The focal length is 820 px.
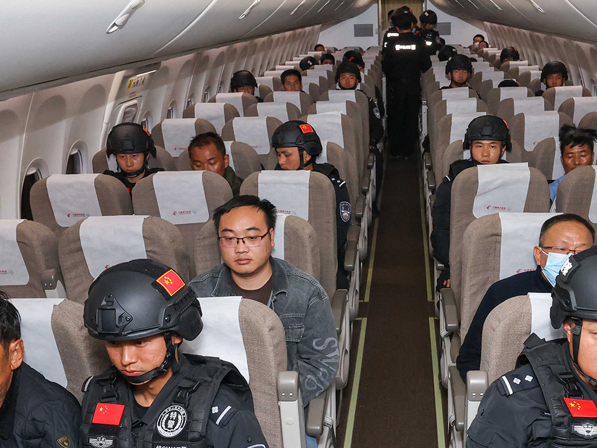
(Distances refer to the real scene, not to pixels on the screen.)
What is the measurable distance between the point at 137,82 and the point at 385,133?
468 cm

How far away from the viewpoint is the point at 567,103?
8.94m

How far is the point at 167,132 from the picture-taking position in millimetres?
8933

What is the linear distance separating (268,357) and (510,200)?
2.69 meters

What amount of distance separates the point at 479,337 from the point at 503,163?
2054 mm

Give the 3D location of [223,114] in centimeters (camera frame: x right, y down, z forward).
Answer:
(-82, -125, 982)

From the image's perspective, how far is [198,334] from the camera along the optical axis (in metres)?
3.09

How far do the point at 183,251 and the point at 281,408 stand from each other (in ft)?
5.70

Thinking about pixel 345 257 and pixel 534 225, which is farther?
pixel 345 257

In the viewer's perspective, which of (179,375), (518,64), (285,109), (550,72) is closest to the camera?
(179,375)

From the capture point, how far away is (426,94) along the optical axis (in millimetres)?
12482

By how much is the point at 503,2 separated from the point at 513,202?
229 inches

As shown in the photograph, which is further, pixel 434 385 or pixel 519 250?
pixel 434 385

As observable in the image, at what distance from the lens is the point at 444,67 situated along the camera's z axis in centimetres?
1574

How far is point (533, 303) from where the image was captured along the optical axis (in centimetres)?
312

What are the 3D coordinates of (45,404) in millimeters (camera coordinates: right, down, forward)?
(-881, 643, 3023)

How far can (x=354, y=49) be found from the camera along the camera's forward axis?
18101 mm

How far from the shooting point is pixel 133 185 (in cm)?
674

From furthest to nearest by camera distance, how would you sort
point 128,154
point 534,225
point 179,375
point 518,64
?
point 518,64 > point 128,154 > point 534,225 > point 179,375

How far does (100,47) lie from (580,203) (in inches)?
120

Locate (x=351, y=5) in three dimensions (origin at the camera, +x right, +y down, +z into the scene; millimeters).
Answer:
(1335, -5182, 20029)

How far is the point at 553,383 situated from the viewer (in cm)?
253

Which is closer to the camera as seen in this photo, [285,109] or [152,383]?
[152,383]
